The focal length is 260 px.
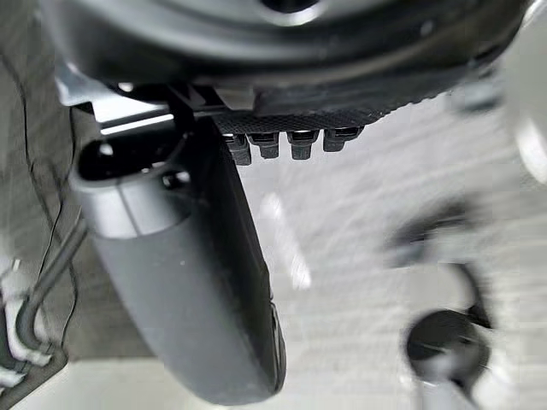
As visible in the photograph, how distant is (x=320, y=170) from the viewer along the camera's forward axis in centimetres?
68.5

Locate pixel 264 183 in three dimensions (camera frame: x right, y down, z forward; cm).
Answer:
(-4.0, -7.6, 75.3)

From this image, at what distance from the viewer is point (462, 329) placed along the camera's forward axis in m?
0.308

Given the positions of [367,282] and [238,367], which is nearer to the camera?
[238,367]

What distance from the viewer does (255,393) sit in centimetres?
8.1

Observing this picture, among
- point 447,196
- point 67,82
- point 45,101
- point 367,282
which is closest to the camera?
point 67,82

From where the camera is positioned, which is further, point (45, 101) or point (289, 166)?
point (45, 101)

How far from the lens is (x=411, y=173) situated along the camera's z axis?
1.994 feet

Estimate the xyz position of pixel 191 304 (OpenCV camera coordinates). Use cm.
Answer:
(-2.1, 2.4, 6.4)

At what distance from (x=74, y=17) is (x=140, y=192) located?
3.2 cm

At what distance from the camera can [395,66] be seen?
0.053 m

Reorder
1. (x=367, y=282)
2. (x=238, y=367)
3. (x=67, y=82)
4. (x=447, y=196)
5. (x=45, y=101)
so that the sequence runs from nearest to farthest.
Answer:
(x=67, y=82) → (x=238, y=367) → (x=447, y=196) → (x=367, y=282) → (x=45, y=101)

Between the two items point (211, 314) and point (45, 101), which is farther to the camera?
point (45, 101)

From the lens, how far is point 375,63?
0.172 ft

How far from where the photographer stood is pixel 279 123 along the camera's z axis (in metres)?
0.091

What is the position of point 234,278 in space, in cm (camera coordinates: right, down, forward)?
(-1.1, 1.8, 6.8)

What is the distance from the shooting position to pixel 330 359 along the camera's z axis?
2.747 ft

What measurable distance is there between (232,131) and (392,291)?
2.415 feet

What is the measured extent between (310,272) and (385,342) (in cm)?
29.2

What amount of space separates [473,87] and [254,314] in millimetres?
669

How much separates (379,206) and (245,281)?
641 millimetres

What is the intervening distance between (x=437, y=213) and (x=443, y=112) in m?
0.228

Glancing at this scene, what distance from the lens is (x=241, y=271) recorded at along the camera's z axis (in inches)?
2.75
